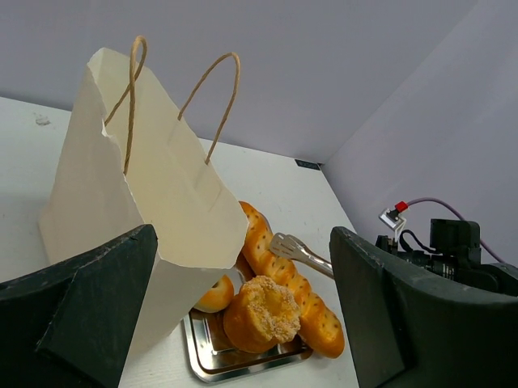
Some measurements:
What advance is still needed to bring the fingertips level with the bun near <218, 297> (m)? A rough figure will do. about 0.13 metres
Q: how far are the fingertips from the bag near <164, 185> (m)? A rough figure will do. about 0.28 metres
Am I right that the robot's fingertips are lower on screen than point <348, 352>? no
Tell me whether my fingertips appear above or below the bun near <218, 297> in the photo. above
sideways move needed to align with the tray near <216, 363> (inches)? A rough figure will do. left by 2 inches
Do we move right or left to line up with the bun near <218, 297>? left
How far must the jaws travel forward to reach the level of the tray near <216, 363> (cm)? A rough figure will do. about 3 centimetres
